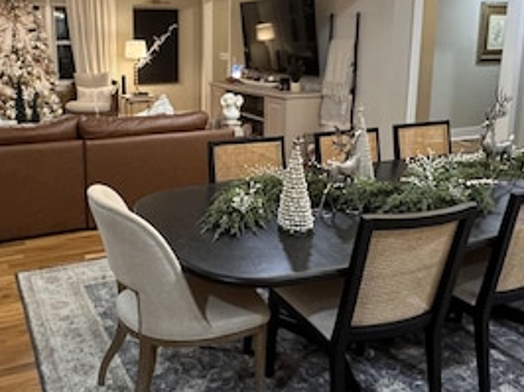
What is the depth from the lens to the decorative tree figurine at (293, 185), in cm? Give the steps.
Opposite edges: (295, 138), (295, 234)
True size across the view ≈ 36.9 cm
Size in pixels = 234 - 138 = 96 px
Focal length ≈ 520 px
Distance = focal length × true size / size in pixels = 520 × 36.9 / 96 = 199.9 cm
